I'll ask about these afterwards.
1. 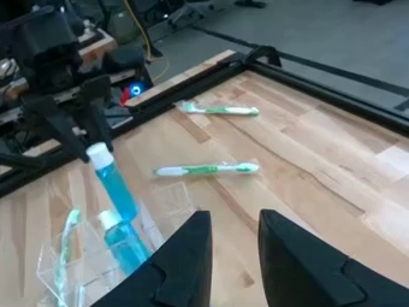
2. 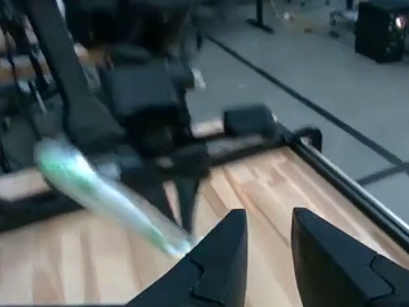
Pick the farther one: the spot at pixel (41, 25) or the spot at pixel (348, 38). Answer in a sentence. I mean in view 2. Between the spot at pixel (41, 25) and the spot at pixel (348, 38), the one lying at greater depth is the spot at pixel (348, 38).
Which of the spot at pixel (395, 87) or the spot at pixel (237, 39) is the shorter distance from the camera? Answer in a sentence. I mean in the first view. Looking at the spot at pixel (395, 87) and the spot at pixel (237, 39), the camera sits closer to the spot at pixel (395, 87).
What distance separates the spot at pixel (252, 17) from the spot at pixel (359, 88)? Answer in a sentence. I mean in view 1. The direct distance between the spot at pixel (252, 17) and the spot at pixel (359, 88) works out to 2.29 m.
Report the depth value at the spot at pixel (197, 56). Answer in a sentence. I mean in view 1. The photo places the spot at pixel (197, 56) at a depth of 3.74 m.
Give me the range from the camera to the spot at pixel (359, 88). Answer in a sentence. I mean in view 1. The spot at pixel (359, 88) sits 2.33 m from the camera.
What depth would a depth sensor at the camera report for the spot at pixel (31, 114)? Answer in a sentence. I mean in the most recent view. The spot at pixel (31, 114) has a depth from the camera of 2.75 m.
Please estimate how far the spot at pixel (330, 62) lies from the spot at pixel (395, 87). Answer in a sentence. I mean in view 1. A straight line from the spot at pixel (330, 62) to the spot at pixel (395, 87) would be 0.65 m long.
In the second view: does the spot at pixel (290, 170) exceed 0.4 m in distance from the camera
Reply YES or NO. YES.
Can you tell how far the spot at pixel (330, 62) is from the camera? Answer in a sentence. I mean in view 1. The scene depth at the spot at pixel (330, 62) is 2.76 m.
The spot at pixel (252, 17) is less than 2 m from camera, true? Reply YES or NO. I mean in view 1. NO.
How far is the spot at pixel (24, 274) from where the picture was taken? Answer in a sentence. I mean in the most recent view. From where the picture was taken, the spot at pixel (24, 274) is about 0.56 m away.
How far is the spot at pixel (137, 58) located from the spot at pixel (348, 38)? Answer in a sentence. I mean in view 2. The estimated distance from the spot at pixel (348, 38) to the spot at pixel (137, 58) is 4.23 m.
